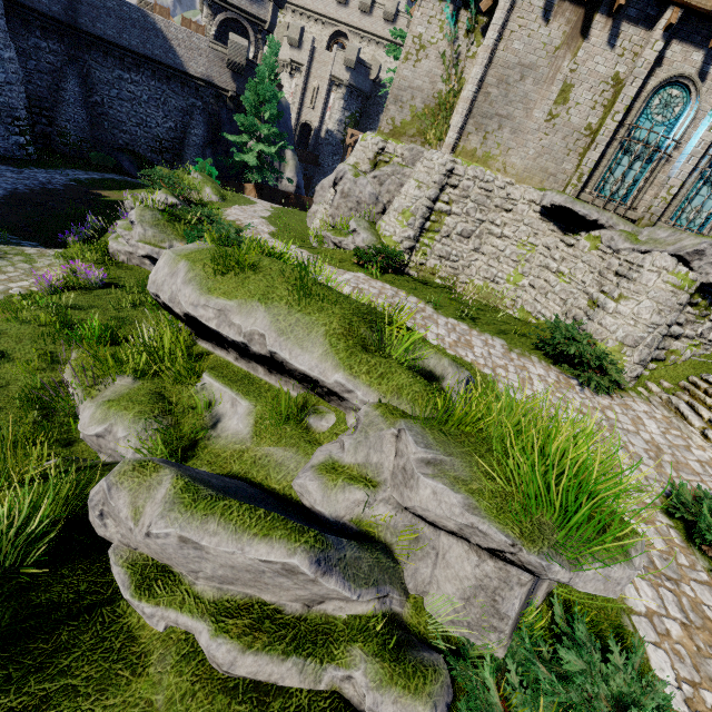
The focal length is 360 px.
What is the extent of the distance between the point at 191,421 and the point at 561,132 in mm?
15226

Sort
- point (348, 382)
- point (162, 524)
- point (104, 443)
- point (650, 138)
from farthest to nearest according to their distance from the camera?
point (650, 138) → point (104, 443) → point (348, 382) → point (162, 524)

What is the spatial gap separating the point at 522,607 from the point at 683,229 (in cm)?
1599

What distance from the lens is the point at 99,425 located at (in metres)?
5.50

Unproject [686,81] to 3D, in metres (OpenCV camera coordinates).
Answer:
(10.82, -8.97, 11.64)

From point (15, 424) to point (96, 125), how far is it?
3157cm

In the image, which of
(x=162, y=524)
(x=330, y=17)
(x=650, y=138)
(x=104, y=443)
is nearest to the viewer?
(x=162, y=524)

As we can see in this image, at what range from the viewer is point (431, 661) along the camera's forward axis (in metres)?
2.89

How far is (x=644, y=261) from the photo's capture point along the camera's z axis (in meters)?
9.88

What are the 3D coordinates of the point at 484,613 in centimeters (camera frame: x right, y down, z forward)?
(112, 224, 310)

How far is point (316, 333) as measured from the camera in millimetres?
5016

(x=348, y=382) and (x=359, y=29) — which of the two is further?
(x=359, y=29)

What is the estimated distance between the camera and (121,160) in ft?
91.6

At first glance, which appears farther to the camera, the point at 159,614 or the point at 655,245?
the point at 655,245

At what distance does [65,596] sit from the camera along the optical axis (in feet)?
9.71

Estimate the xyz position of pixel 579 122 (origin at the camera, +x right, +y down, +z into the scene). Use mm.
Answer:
(7881, -8235, 12578)

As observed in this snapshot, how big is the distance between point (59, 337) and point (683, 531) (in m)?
12.5

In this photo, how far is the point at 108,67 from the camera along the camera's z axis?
25.9 metres

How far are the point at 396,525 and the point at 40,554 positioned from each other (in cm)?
326

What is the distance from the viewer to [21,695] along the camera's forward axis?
2.28 meters

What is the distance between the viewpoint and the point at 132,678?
8.39 feet

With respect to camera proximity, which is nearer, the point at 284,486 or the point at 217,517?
the point at 217,517

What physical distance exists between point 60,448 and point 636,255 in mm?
14767
